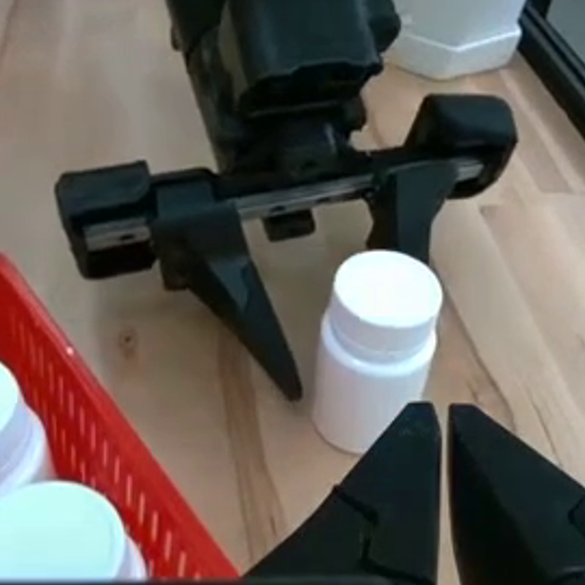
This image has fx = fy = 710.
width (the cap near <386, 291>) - 3 centimeters
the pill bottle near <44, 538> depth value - 15 centimeters
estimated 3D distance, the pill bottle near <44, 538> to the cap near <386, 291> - 12 centimeters
